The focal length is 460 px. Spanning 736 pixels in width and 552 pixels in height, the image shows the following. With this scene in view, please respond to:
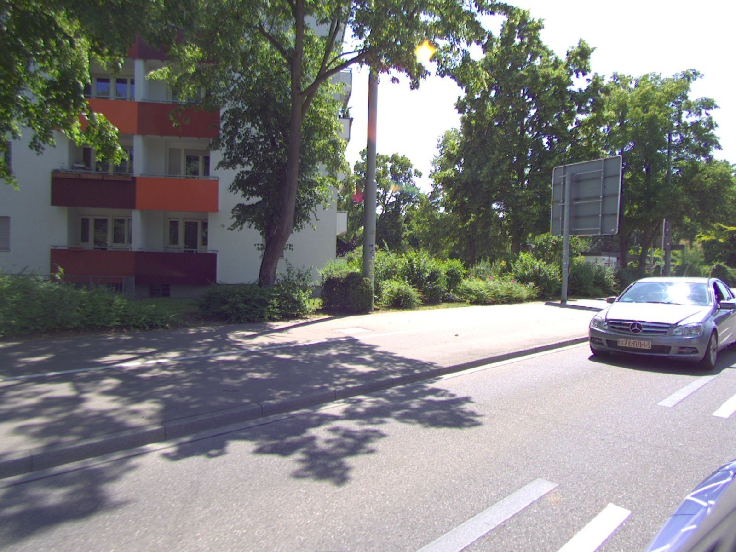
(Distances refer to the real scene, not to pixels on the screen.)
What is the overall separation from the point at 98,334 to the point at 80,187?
10765mm

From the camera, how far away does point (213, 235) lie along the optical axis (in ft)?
55.6

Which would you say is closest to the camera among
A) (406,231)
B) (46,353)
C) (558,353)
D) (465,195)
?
(46,353)

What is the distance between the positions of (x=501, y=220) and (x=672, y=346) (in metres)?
27.9

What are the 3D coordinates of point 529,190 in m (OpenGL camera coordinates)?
(9.09, 4.68, -26.58)

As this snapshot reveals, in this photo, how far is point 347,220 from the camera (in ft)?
88.0

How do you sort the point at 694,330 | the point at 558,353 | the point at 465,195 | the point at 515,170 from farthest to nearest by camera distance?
the point at 465,195
the point at 515,170
the point at 558,353
the point at 694,330

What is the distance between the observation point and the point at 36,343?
265 inches

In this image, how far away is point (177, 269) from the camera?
1644cm

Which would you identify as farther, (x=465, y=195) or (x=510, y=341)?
(x=465, y=195)

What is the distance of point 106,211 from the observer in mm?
17036

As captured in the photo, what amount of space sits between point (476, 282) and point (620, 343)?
977 cm

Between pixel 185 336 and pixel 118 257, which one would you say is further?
pixel 118 257

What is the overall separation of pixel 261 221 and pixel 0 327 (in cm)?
606

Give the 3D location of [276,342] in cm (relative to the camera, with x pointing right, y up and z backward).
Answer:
(-158, -111, -780)

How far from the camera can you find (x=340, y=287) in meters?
12.5

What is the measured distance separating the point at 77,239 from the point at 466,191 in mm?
22469

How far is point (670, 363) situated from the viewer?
25.7 ft

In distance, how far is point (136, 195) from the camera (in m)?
16.1

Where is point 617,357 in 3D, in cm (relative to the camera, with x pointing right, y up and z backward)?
(431, -135, -829)

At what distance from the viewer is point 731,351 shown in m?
9.22

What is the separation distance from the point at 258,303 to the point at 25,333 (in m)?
4.50
